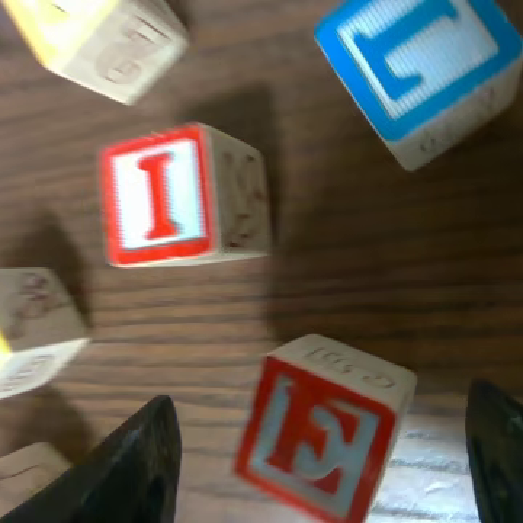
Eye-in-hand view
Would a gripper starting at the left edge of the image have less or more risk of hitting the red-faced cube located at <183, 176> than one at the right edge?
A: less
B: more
B
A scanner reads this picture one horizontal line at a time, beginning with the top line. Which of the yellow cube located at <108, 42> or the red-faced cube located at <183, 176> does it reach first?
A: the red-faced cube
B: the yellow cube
B
